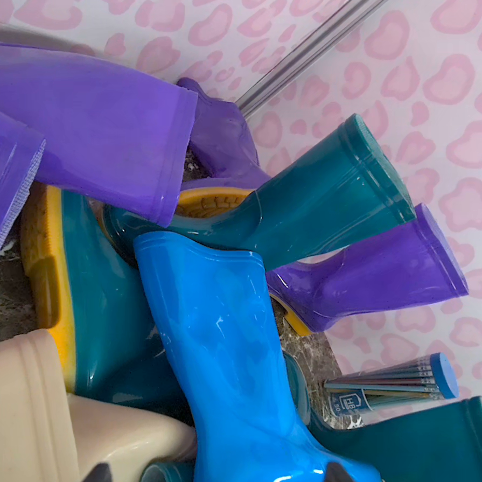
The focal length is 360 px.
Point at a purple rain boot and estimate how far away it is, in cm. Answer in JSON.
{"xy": [395, 271], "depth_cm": 48.7}
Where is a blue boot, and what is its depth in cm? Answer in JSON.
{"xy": [262, 459], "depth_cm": 27.4}
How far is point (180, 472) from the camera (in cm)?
26.8
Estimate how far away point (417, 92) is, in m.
0.638
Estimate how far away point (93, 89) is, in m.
0.314
